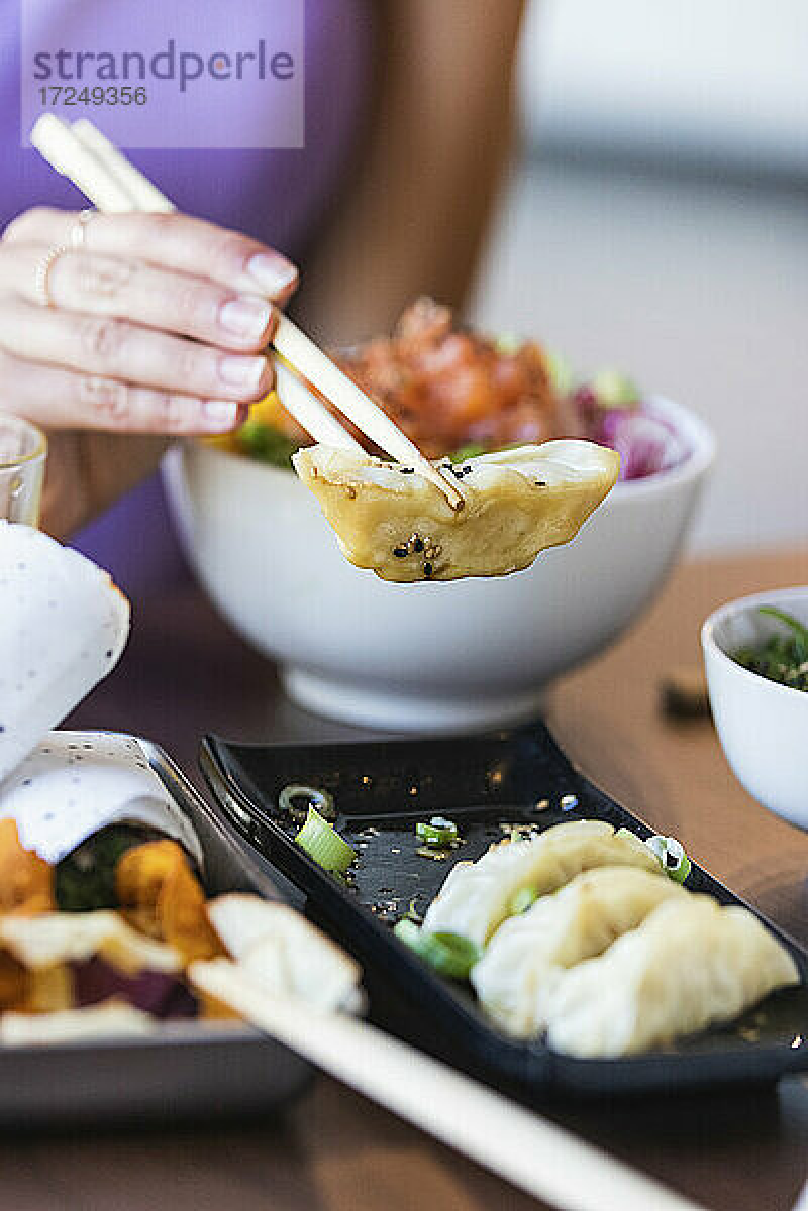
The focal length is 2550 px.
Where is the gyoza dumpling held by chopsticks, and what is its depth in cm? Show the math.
Location: (471, 533)
Edges: (326, 517), (613, 485)
Size in the image = √((613 − 326)² + (517 − 485)²) = 289 px
Actual size ≈ 7.6 cm
Distance = focal length × actual size / size in the image = 2550 × 7.6 / 289 = 67.1 cm
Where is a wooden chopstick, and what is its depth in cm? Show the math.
Location: (285, 340)
Edges: (39, 118), (459, 505)
Size in the image = √((459 − 39)² + (505 − 118)²) = 571 px
Actual size ≈ 17.7 cm
Distance = focal length × actual size / size in the image = 2550 × 17.7 / 571 = 79.0 cm
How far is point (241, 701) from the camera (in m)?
0.869
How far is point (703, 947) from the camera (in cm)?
60.0
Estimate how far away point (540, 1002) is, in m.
0.600
